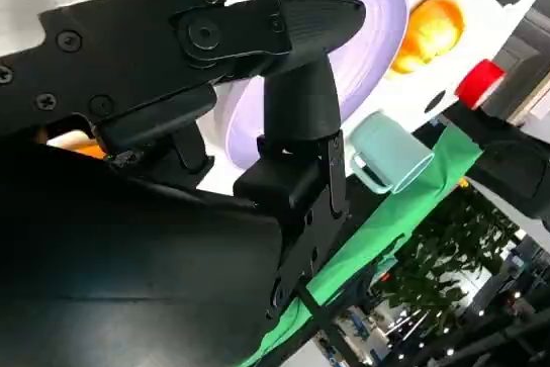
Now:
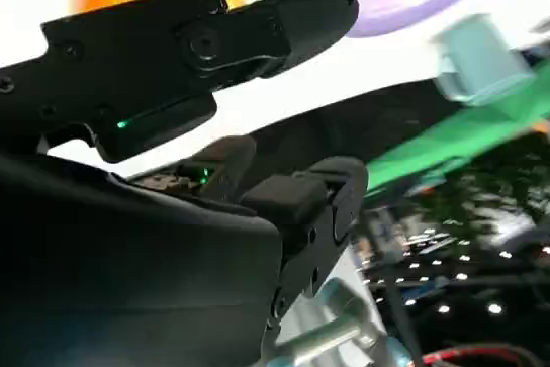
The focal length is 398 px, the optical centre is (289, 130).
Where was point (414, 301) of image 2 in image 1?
out of view
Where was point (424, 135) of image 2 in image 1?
[365, 225]
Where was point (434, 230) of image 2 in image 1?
[405, 312]
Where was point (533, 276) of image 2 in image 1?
[514, 327]
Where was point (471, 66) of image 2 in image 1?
[383, 158]
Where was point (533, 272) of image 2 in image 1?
[512, 323]
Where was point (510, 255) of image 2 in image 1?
[485, 313]
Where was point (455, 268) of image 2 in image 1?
[441, 345]
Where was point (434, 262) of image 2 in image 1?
[419, 346]
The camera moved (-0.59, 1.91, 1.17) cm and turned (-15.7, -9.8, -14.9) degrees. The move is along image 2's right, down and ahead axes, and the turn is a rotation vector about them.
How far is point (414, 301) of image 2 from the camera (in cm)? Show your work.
Same point in image 1: out of view, so can't triangulate
Depth: about 517.3 cm
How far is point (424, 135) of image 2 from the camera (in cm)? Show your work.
Same point in image 1: (365, 225)
Lens distortion: small
With the camera's turn undone = (365, 225) rotated by (15.7, 9.8, 14.9) degrees = (421, 142)
Shift in y = 142 - 135 = 7 px, too small to triangulate
Depth: about 98.2 cm
